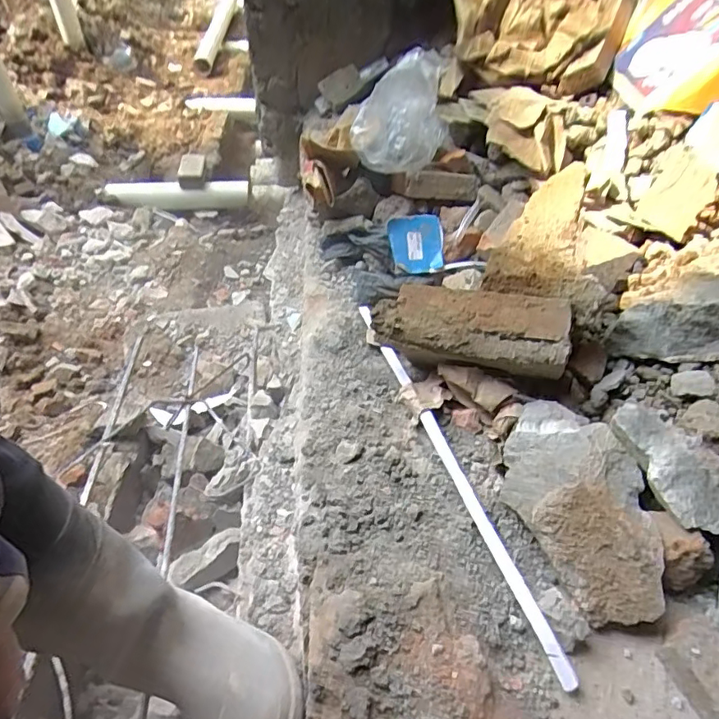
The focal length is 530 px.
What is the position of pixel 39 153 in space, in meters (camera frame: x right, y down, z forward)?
(-1.420, -0.913, 2.344)

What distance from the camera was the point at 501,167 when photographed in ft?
2.747

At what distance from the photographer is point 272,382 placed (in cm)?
103.5

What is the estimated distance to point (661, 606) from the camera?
17.73 inches

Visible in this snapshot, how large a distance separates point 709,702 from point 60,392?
1549mm

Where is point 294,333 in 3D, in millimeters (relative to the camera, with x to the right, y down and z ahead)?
(-135, -53, 1090)

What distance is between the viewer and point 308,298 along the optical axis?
781 mm

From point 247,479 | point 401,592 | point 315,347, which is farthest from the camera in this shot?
point 247,479

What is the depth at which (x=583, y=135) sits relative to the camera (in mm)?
818

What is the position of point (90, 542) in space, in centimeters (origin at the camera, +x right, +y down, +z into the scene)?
(-26.5, 18.0, 52.0)

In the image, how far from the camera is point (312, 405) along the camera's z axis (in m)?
0.623

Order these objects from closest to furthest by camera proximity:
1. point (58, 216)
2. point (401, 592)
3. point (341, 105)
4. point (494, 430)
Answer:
point (401, 592), point (494, 430), point (341, 105), point (58, 216)

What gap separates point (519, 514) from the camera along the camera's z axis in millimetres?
497

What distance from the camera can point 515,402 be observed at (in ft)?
1.908

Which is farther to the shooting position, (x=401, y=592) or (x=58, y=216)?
(x=58, y=216)

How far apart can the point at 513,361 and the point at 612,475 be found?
14.6 centimetres

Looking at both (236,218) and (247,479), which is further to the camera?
(236,218)

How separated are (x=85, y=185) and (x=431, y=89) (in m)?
1.994

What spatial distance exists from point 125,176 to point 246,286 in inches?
42.88

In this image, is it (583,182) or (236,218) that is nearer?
(583,182)

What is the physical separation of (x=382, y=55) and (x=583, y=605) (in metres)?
1.143

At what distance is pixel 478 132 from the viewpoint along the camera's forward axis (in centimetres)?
82.1

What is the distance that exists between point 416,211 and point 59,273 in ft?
5.026
